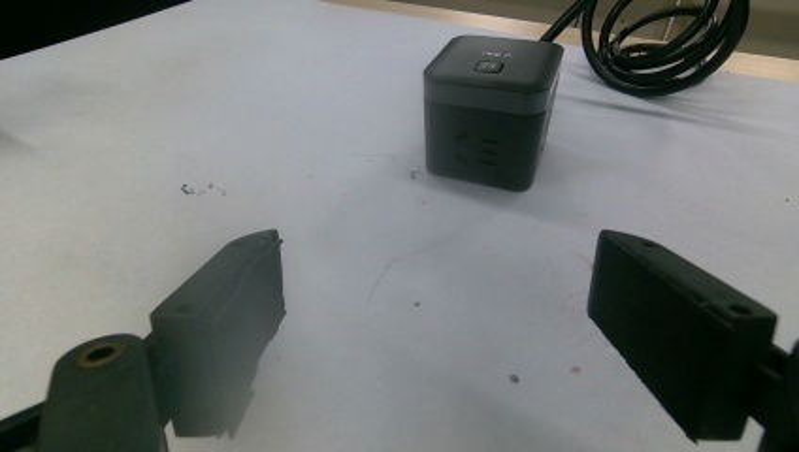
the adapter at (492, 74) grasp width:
5.8 centimetres
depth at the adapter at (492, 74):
18.5 centimetres
